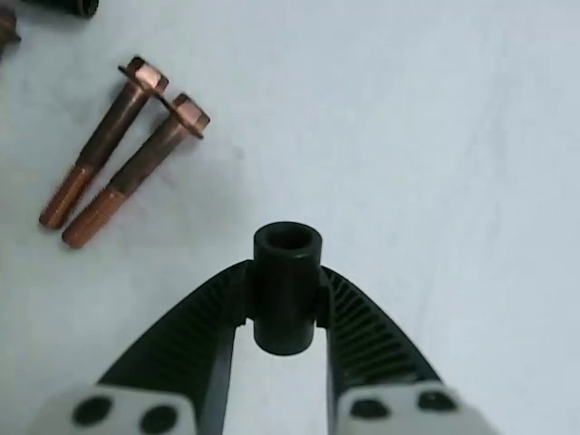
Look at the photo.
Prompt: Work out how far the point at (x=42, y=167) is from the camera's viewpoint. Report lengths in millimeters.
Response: Depth: 165mm.

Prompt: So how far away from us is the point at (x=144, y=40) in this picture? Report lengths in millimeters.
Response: Estimated at 166mm.

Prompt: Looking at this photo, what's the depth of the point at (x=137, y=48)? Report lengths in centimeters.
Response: Roughly 16.6cm from the viewpoint.

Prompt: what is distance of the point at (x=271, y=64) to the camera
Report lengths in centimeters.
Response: That's 17.0cm.

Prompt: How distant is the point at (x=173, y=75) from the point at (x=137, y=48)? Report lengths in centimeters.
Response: ~1.8cm

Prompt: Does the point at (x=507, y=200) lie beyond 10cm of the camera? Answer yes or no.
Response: yes

